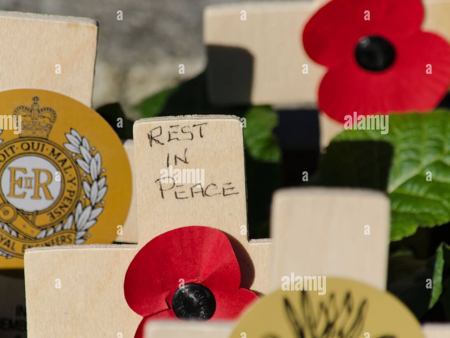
Query: Straight-line distance, the red poppy flower at (185, 279) to the yellow circular badge at (328, 323)?
Result: About 25 mm
Query: Along the viewing direction, how far away is the red poppy flower at (185, 279)?
Result: About 116 mm
Query: does the yellow circular badge at (328, 323) exceed 190 mm in distance from the camera
Answer yes or no.
Result: No
Query: Given 90 mm, is the royal engineers cap badge at (27, 177) nearer the camera than that? Answer yes or no.
Result: No
Query: what depth is pixel (22, 97) at
Result: About 125 mm
Query: Does pixel (430, 281) fall at a range of less than 95 mm from the camera? Answer yes or no.
Result: No
Query: Please give distance of pixel (401, 70) from the royal engineers cap badge at (27, 177).
Result: About 67 mm
Query: How far is pixel (401, 70) from where the picture was taken?
Result: About 142 mm
